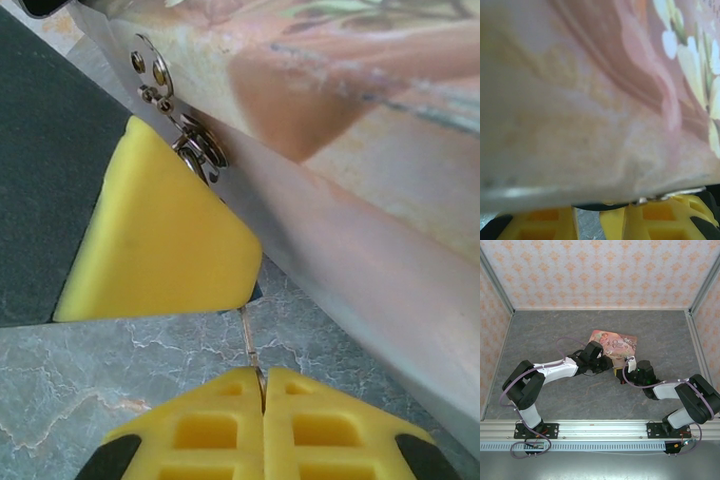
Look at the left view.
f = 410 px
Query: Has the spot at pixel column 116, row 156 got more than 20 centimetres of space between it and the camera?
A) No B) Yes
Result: A
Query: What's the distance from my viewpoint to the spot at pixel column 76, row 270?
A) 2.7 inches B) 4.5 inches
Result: A
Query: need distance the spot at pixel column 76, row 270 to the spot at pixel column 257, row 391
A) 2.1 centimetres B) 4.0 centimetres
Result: B
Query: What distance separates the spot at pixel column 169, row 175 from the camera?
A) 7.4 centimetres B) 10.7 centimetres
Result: A
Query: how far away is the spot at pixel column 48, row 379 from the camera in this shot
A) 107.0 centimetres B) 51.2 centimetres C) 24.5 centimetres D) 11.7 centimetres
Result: C
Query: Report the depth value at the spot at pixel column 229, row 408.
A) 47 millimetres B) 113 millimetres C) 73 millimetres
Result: C
